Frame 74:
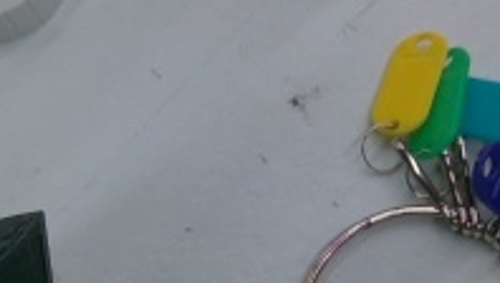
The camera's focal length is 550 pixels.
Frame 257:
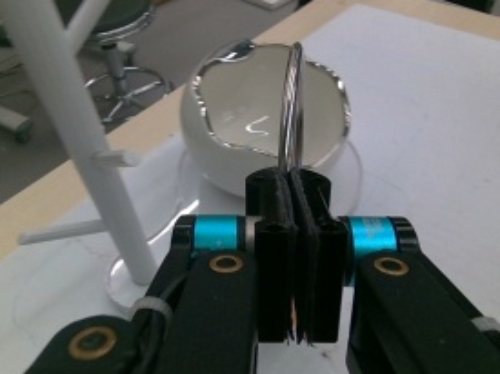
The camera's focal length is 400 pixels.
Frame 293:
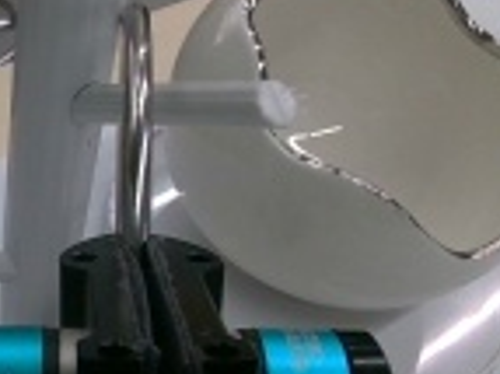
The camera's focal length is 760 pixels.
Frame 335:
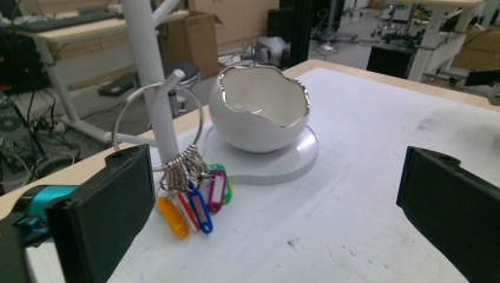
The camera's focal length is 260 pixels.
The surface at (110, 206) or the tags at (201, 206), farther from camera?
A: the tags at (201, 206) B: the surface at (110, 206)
A

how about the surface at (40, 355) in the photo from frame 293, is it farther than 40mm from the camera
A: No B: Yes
B

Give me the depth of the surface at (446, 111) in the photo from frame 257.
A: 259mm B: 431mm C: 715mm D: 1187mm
B

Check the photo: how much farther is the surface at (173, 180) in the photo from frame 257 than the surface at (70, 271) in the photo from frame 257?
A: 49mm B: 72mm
A

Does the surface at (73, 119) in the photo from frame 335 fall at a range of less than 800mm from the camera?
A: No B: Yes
A

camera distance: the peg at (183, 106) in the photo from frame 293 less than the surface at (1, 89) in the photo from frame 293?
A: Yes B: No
A

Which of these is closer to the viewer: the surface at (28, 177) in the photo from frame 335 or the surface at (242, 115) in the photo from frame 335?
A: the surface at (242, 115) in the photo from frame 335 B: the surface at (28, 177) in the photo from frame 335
A

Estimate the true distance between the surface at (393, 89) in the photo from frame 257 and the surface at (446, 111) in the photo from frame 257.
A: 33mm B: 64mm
B

